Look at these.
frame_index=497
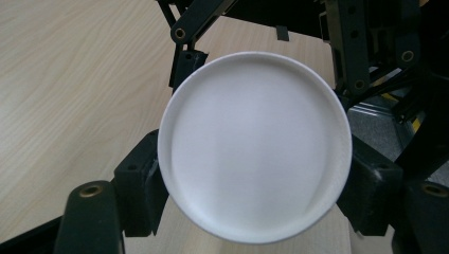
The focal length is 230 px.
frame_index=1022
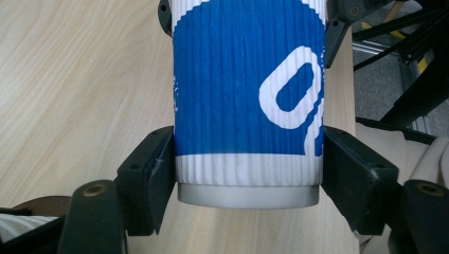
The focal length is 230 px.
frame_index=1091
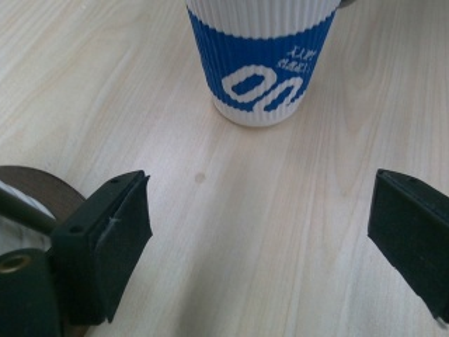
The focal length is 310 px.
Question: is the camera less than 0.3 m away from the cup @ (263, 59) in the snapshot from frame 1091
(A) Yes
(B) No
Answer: A

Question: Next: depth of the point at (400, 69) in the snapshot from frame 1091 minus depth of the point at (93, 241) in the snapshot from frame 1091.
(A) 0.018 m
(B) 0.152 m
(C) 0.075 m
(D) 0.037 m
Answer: B

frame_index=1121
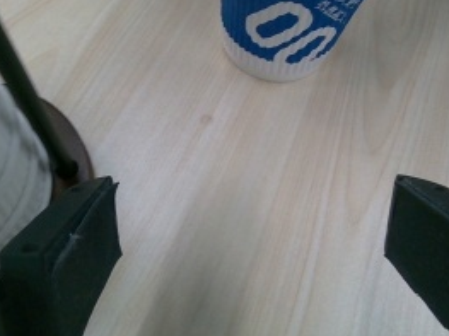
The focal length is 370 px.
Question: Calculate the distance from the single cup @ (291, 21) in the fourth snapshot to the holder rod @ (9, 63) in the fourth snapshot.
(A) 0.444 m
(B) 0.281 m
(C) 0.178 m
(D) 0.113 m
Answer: D

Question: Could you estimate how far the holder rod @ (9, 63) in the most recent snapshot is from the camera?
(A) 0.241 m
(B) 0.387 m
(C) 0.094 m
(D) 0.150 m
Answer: C

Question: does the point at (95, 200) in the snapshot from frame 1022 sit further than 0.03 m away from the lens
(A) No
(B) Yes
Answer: B

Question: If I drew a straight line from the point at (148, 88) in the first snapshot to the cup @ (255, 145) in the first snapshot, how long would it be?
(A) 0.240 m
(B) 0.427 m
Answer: A

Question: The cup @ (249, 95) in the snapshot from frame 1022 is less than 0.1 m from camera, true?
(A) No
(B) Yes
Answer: B

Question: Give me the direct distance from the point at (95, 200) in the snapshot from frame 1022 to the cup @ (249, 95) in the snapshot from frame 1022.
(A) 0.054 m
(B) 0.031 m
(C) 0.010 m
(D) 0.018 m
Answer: A

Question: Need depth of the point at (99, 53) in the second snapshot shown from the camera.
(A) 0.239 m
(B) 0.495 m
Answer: A

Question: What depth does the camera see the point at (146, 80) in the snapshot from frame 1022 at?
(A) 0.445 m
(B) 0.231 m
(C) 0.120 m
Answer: B

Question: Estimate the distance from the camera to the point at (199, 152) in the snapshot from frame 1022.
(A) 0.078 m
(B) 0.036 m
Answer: A

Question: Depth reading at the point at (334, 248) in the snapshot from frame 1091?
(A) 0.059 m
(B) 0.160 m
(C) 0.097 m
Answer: B

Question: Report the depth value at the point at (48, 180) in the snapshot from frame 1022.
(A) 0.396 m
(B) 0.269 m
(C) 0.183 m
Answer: C

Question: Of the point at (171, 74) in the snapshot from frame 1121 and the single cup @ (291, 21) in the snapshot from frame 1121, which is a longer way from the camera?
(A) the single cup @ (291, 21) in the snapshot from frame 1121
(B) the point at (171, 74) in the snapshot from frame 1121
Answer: B

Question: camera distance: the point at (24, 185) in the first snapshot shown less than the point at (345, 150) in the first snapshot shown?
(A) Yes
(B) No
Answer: B

